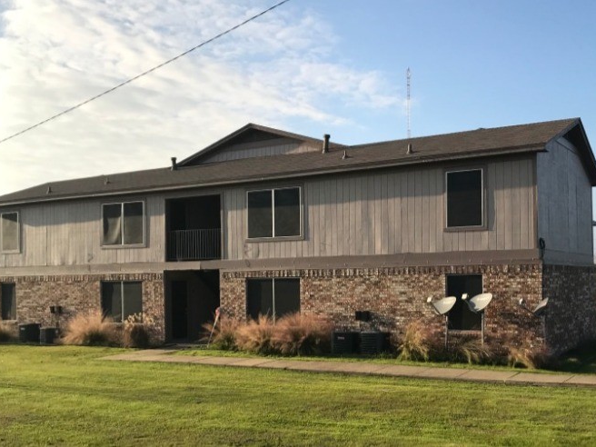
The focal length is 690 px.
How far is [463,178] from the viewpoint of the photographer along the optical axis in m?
16.8

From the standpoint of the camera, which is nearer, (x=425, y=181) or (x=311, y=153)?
(x=425, y=181)

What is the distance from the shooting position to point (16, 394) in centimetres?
1241

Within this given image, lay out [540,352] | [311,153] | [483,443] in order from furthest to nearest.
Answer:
[311,153] → [540,352] → [483,443]

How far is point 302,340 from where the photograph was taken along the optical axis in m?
17.7

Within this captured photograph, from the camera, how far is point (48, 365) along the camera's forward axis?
1711 centimetres

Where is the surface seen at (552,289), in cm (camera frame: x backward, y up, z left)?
(-1638, -158, -610)

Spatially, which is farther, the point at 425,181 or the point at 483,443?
the point at 425,181

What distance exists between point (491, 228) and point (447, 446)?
30.0 ft

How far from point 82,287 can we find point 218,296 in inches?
185

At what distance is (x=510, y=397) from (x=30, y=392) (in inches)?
333

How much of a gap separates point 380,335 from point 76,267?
1202 centimetres

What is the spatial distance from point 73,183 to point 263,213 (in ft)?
37.2

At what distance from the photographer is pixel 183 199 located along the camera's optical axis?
22.9 meters

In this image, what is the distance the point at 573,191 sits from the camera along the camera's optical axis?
19.4 meters

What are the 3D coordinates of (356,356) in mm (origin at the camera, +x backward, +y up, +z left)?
(-17137, -3316, -1461)

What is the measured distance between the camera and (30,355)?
64.7ft

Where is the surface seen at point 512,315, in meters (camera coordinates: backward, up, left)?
(-15.77, -2.12, -4.94)

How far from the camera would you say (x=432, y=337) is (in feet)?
54.2

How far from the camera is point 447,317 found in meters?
16.5

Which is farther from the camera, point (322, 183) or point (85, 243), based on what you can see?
point (85, 243)

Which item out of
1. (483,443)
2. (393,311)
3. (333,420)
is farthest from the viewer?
(393,311)

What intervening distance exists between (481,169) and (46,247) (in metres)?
16.3
